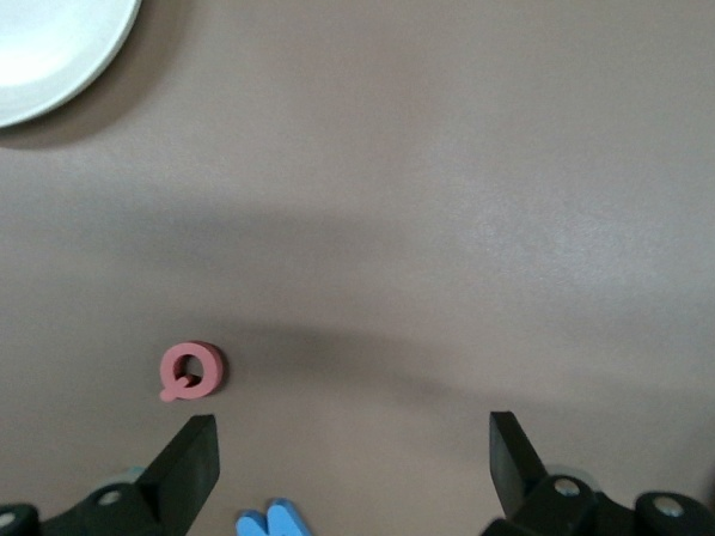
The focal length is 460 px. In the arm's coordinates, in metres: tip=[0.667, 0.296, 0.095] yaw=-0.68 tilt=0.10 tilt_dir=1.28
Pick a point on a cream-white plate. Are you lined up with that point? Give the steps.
Cream-white plate: at (49, 20)
Going straight down, the gripper lands at: (371, 352)
Gap right in the picture ~ -0.176 m
Gap up in the picture ~ 0.188 m
Picture right, in the arm's axes = (cos(yaw), sin(yaw)) = (cos(-0.68), sin(-0.68)) = (0.778, -0.629)
Picture up, in the arm's axes = (-sin(yaw), cos(yaw)) = (0.629, 0.778)
Move = gap right * picture right + gap up * picture up = -0.176 * (0.778, -0.629) + 0.188 * (0.629, 0.778) = (-0.019, 0.257) m
Target = tip + move = (0.667, 0.296) + (-0.019, 0.257) = (0.648, 0.553) m
Distance to move = sqrt((-0.019)**2 + 0.257**2) = 0.258 m
Lined up (within 0.02 m)? 0.258 >= 0.02, so no
